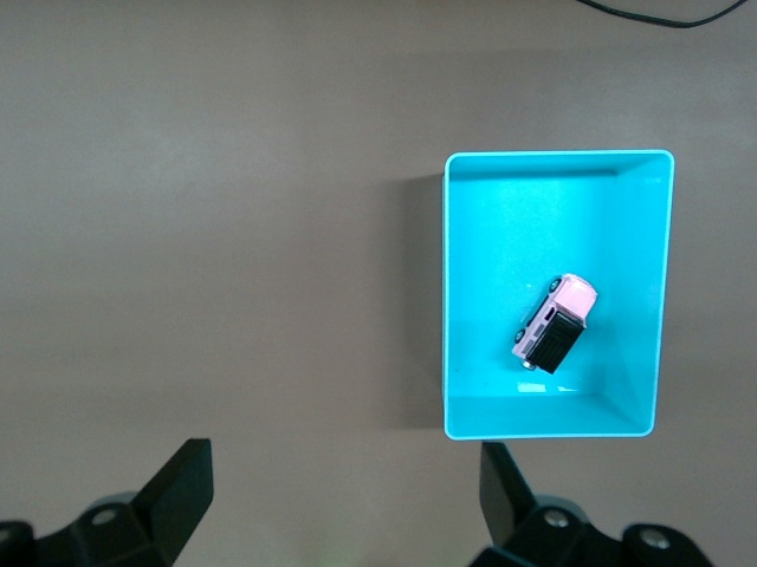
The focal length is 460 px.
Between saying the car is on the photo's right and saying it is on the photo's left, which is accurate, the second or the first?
the first
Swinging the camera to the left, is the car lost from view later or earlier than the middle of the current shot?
earlier
